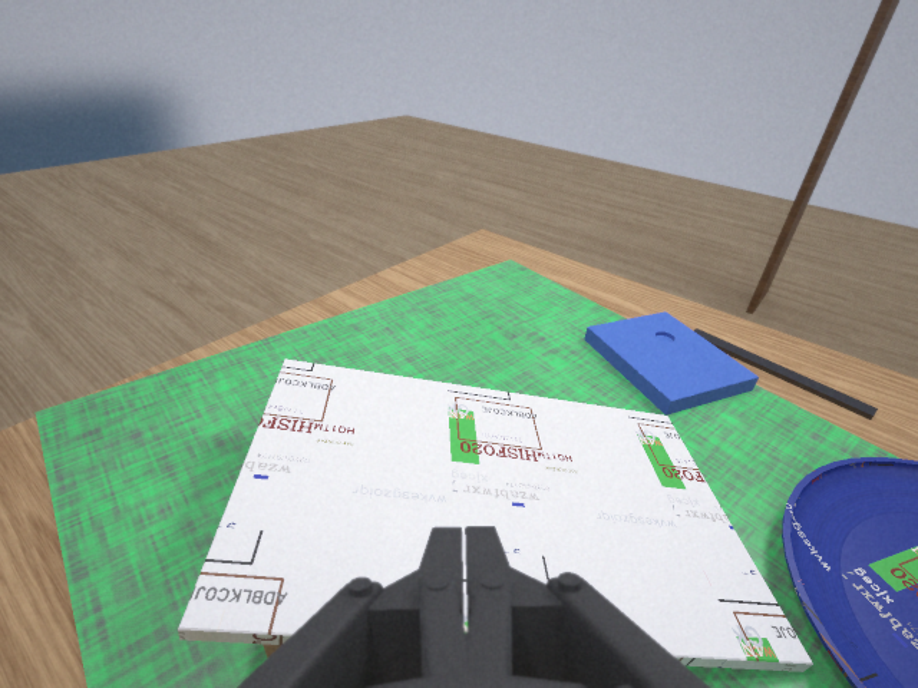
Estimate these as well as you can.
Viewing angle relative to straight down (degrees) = 56 degrees
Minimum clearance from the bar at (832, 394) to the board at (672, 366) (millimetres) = 10 mm
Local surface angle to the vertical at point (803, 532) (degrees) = 69 degrees
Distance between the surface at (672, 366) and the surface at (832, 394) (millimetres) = 111 mm
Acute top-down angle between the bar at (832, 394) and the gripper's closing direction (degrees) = 48 degrees
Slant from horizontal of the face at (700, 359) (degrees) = 0 degrees
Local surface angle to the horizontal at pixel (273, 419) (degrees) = 10 degrees
